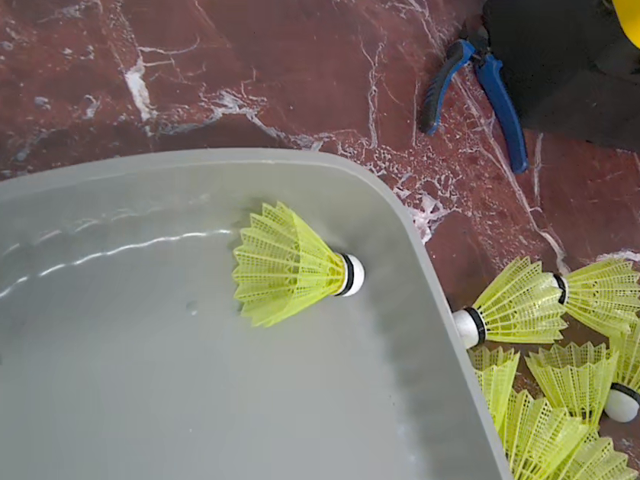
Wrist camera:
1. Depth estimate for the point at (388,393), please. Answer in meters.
about 0.328 m
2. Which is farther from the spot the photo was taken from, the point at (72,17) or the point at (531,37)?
the point at (531,37)
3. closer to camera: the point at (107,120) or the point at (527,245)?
the point at (107,120)
